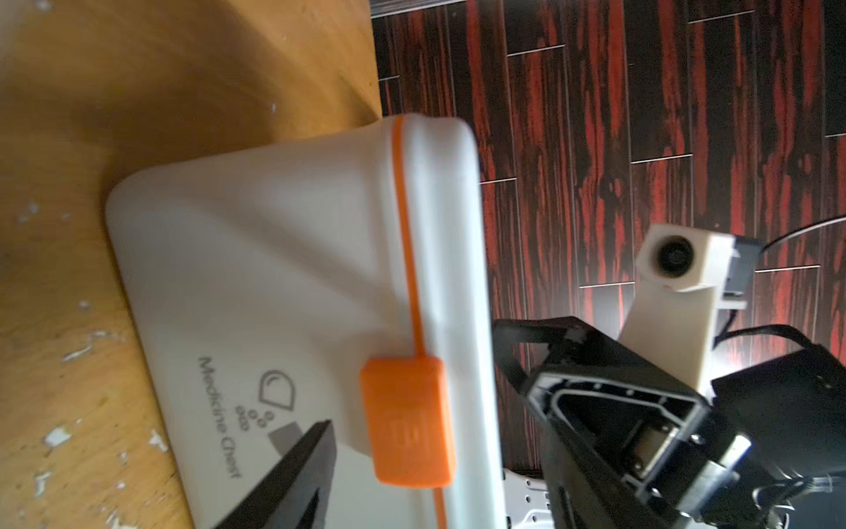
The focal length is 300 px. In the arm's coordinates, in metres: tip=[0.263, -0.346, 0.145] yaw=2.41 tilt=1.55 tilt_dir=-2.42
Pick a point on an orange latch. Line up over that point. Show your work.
Orange latch: pixel (407, 434)
Where the gripper would land: (74, 470)
Offset right in the image ≈ 0.011 m
Offset up in the image ≈ 0.007 m
Image right, in the arm's axes = (cos(yaw), sin(yaw)) = (cos(2.41), sin(2.41)) = (-0.744, 0.668)
Image up, in the arm's axes = (-sin(yaw), cos(yaw)) = (-0.668, -0.744)
Move = offset right × image right + offset up × image up = 0.011 × (-0.744, 0.668) + 0.007 × (-0.668, -0.744) = (-0.013, 0.002) m
Goal = tip + move = (0.263, -0.346) + (-0.013, 0.002) = (0.250, -0.344) m
Distance to move = √((-0.013)² + 0.002²) = 0.013 m
Lined up before moving (within 0.02 m)? 0.013 < 0.02, so yes
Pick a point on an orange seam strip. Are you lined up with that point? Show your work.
Orange seam strip: pixel (402, 219)
Where the gripper would land: (74, 470)
Offset right in the image ≈ -0.055 m, after correcting for the viewing angle (in raw pixels, the point is right of the landing spot)
Offset up in the image ≈ 0.038 m
Image right, in the arm's axes = (cos(yaw), sin(yaw)) = (cos(2.41), sin(2.41)) = (-0.744, 0.668)
Image up, in the arm's axes = (-sin(yaw), cos(yaw)) = (-0.668, -0.744)
Move = offset right × image right + offset up × image up = -0.055 × (-0.744, 0.668) + 0.038 × (-0.668, -0.744) = (0.016, -0.065) m
Goal = tip + move = (0.263, -0.346) + (0.016, -0.065) = (0.279, -0.411) m
Distance to move = √(0.016² + (-0.065)²) = 0.067 m
Lined up (within 0.02 m)? 0.067 ≥ 0.02, so no
